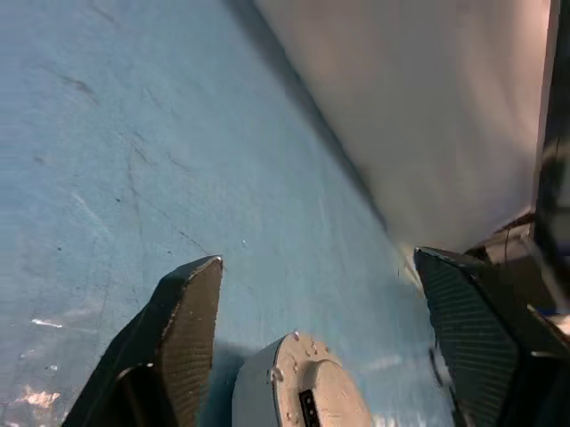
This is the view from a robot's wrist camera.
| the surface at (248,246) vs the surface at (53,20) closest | surface at (53,20) |
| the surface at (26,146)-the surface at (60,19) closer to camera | surface at (26,146) |
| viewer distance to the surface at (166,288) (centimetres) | 8 |
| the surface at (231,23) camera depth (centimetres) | 40 |
